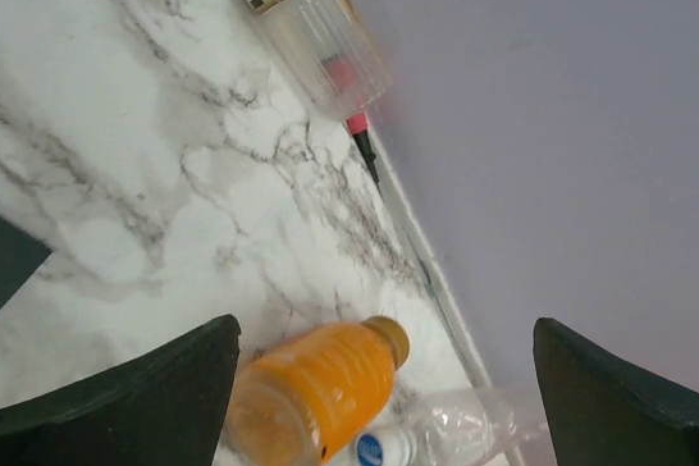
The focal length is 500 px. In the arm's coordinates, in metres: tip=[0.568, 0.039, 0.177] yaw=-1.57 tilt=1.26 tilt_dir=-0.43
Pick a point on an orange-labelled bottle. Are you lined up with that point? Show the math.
Orange-labelled bottle: at (302, 400)
Going straight down, the gripper lands at: (142, 337)
Error right in the picture ≈ 0.048 m
Error up in the picture ≈ -0.030 m
Picture right, in the arm's axes = (cos(yaw), sin(yaw)) = (cos(-1.57), sin(-1.57)) = (0.001, -1.000)
Picture up, in the arm's axes = (-sin(yaw), cos(yaw)) = (1.000, 0.001)
Move = error right · picture right + error up · picture up = 0.048 · (0.001, -1.000) + (-0.030) · (1.000, 0.001) = (-0.030, -0.048) m
Goal = tip + move = (0.568, 0.039) + (-0.030, -0.048) = (0.538, -0.009) m
Distance to move = √((-0.030)² + (-0.048)²) = 0.057 m
Lined up (within 0.02 m)? 0.057 ≥ 0.02, so no
